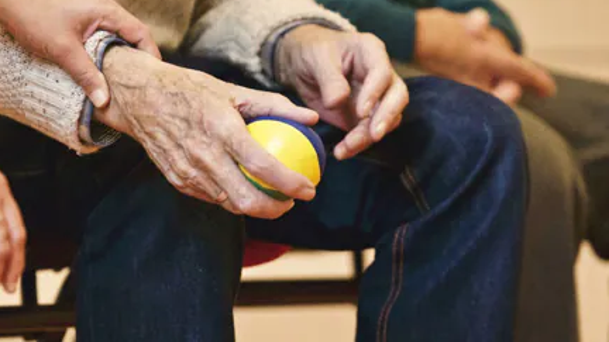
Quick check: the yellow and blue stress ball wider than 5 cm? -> yes
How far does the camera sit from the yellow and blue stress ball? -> Maybe 85.5 cm.
